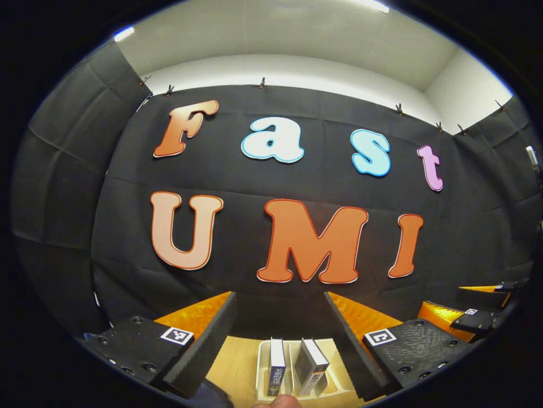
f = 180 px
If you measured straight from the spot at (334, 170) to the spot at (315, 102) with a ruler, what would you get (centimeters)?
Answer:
Looks like 35.7 cm.
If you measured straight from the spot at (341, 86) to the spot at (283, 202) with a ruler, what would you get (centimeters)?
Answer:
Looks like 76.3 cm.
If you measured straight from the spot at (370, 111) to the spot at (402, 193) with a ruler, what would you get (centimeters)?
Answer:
Looks like 44.3 cm.
